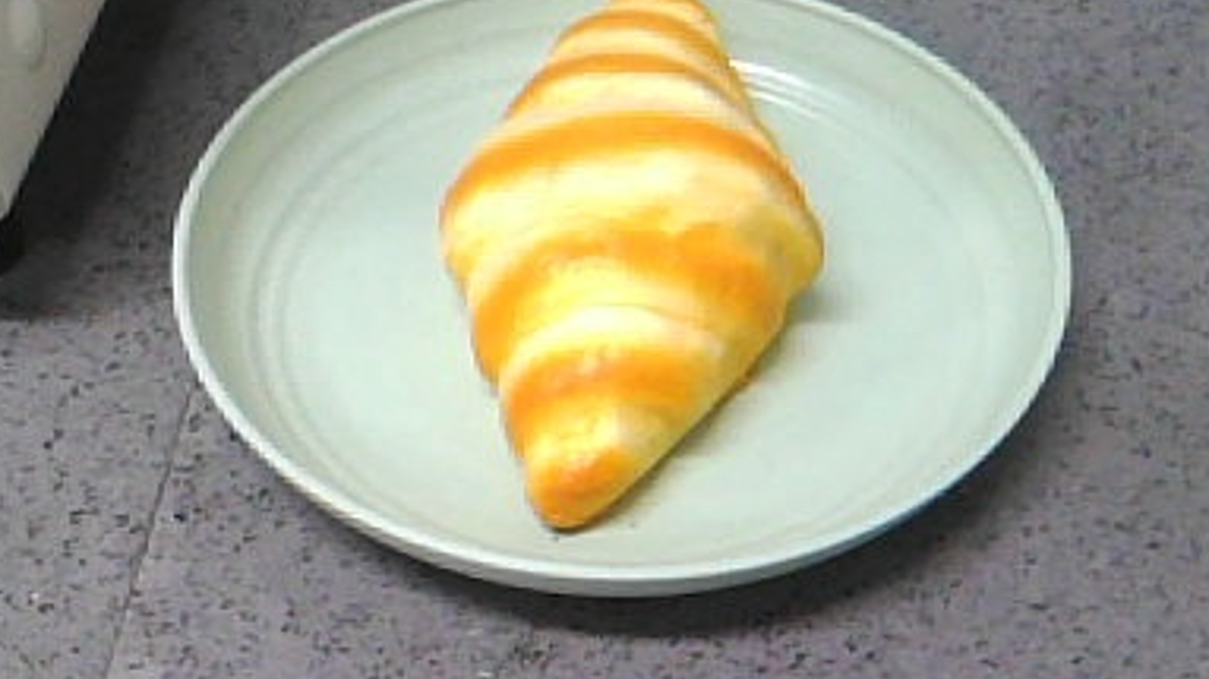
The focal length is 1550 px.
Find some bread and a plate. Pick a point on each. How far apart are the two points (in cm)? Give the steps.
Bread: at (629, 222), depth ≈ 32.0 cm
Plate: at (320, 307), depth ≈ 36.5 cm
Offset in the image plane ≈ 7.0 cm
Depth offset = 36.5 - 32.0 = 4.5 cm
Distance = sqrt(offset in the image plane^2 + depth offset^2) = sqrt(7.0^2 + 4.5^2) = 8.3 cm
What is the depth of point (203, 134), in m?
0.414
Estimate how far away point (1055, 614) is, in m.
0.316
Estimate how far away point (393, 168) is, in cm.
39.2
